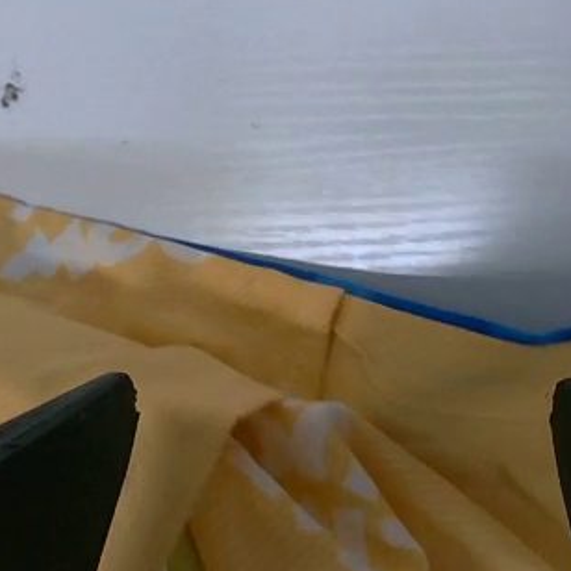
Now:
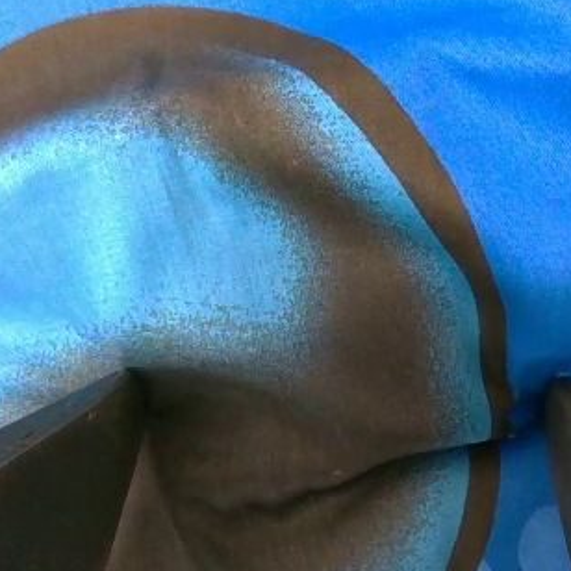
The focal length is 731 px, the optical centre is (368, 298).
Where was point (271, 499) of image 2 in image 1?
out of view
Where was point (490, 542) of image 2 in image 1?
out of view
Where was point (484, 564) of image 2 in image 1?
out of view
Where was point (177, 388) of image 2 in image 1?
out of view
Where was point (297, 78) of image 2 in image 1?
out of view
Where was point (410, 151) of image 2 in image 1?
out of view
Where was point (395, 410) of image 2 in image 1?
out of view
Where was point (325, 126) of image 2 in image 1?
out of view
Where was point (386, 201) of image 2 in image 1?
out of view
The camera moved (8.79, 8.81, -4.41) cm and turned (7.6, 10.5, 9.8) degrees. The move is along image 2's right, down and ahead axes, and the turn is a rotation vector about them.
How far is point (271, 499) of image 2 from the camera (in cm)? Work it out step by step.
Match in image 1: out of view, so can't triangulate
Depth by eye ≈ 15.0 cm
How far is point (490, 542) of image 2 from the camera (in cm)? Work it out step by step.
Match in image 1: out of view, so can't triangulate
Depth by eye ≈ 15.1 cm
